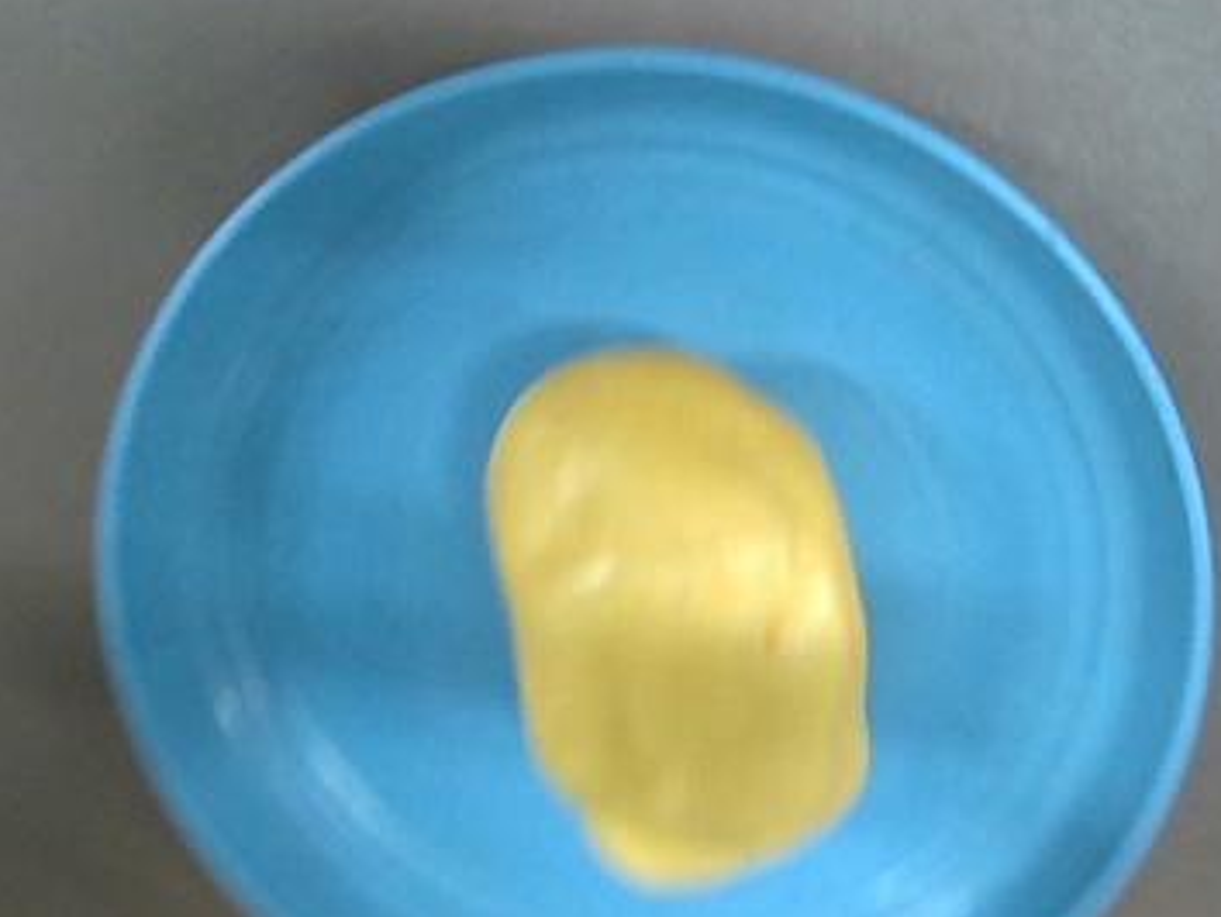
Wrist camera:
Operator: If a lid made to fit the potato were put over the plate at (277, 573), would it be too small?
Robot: yes
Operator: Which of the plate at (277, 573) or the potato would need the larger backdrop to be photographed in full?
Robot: the plate
